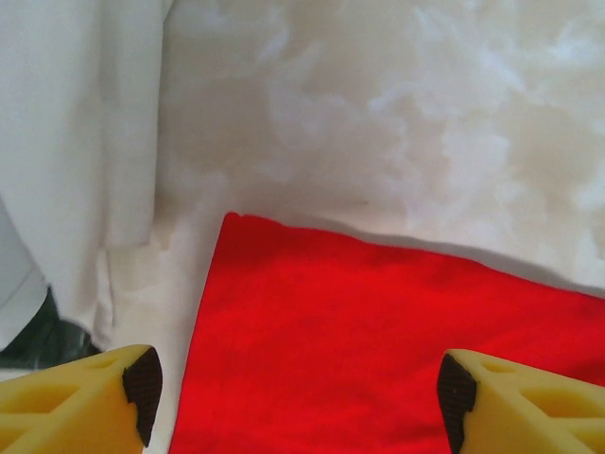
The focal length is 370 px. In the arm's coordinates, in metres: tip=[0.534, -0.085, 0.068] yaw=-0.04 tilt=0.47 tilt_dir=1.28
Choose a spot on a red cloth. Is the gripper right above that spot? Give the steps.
Red cloth: pixel (324, 330)
Where the gripper would land: (284, 322)
Error right in the image: about 0.015 m
Error up in the image: about -0.003 m
Image right, in the arm's axes = (cos(yaw), sin(yaw)) = (cos(-0.04), sin(-0.04)) = (0.999, -0.040)
Image up, in the arm's axes = (-sin(yaw), cos(yaw)) = (0.040, 0.999)
Move = error right * image right + error up * image up = 0.015 * (0.999, -0.040) + (-0.003) * (0.040, 0.999) = (0.015, -0.004) m
Goal = tip + move = (0.534, -0.085) + (0.015, -0.004) = (0.549, -0.089) m
Length of the move = sqrt(0.015^2 + (-0.004)^2) = 0.016 m
Lined up (within 0.02 m)? 0.016 < 0.02, so yes
